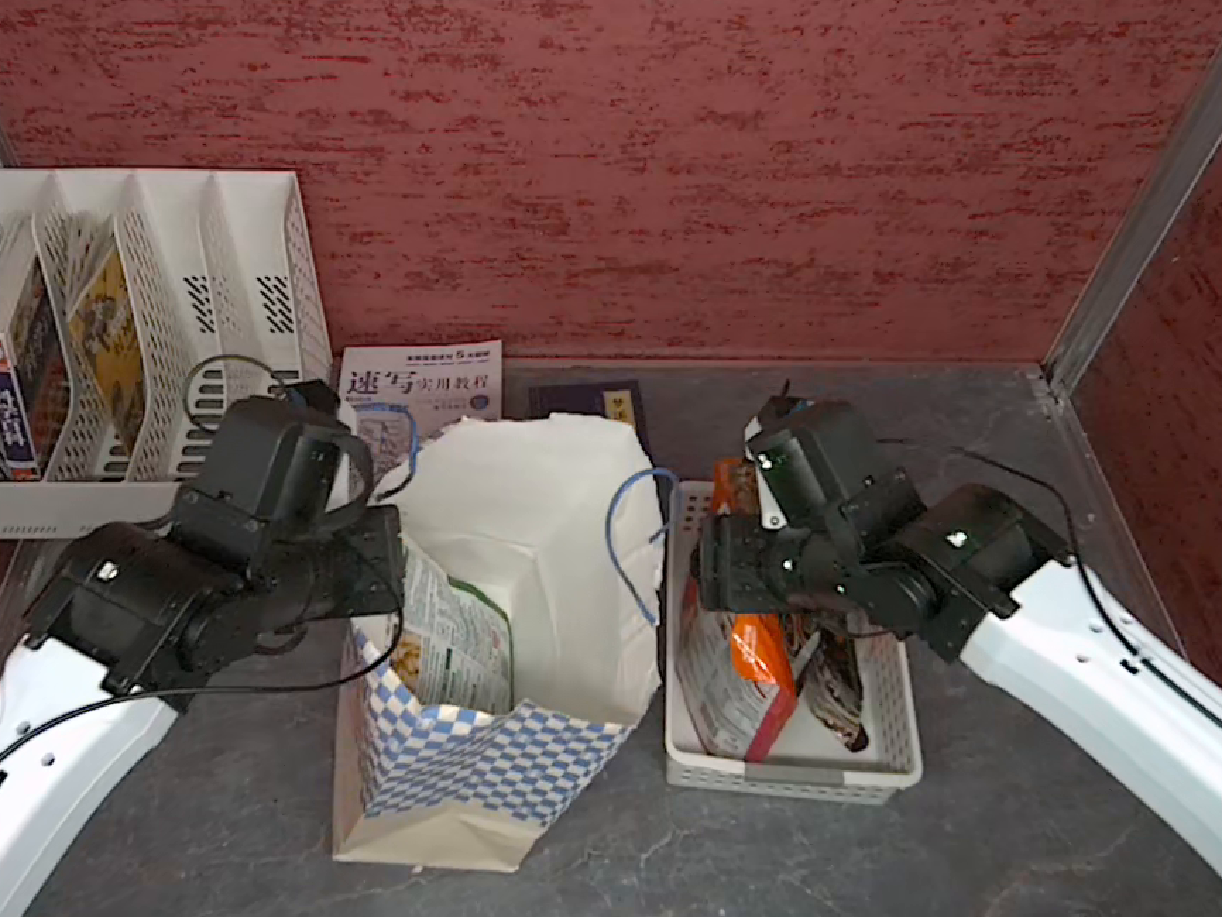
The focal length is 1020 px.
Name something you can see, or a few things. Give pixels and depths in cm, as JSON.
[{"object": "yellow magazine in rack", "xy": [103, 318], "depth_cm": 100.5}, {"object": "blue white book in rack", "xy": [16, 333], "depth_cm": 94.4}]
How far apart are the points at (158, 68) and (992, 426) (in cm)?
96.9
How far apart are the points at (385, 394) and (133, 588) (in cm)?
75.6
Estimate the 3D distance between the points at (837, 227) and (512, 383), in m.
0.407
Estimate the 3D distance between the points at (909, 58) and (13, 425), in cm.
92.8
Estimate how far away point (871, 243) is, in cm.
114.2
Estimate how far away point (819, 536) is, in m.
0.622
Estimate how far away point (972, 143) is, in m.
1.039
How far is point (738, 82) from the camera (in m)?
0.982
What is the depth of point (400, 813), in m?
0.752
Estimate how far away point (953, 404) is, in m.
1.211
